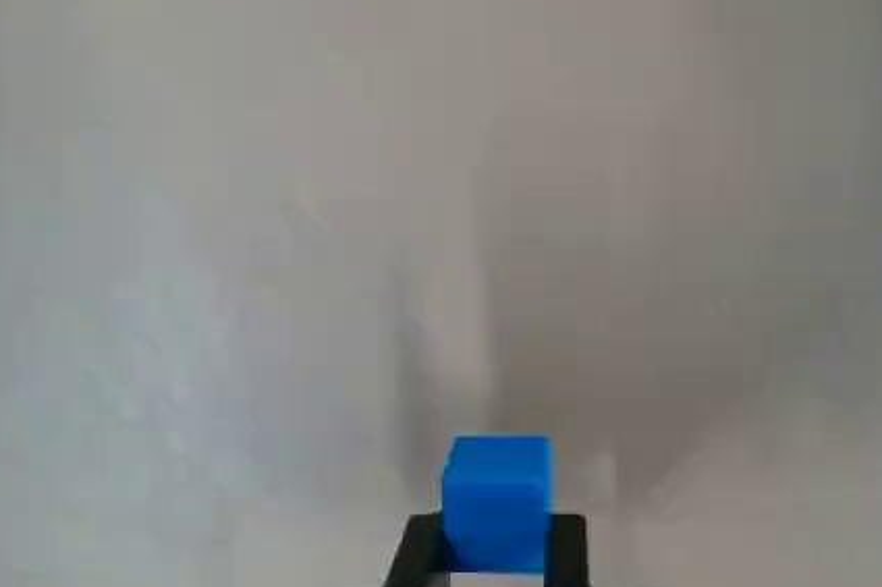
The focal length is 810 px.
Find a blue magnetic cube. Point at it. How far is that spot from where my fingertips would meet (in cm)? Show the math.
Where the fingertips would meet: at (502, 550), depth ≈ 15.6 cm
Blue magnetic cube: at (499, 494), depth ≈ 14.2 cm
Ahead = object depth - fingertip depth = 14.2 - 15.6 = -1.4 cm
Right of the fingertips ≈ 0.0 cm
Down from the fingertips ≈ -1.5 cm
Total distance = √(ahead² + right² + down²) = √((-1.4)² + 0.0² + (-1.5)²) = 2.1 cm
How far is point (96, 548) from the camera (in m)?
0.191
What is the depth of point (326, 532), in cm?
19.0
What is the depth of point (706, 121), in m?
0.177
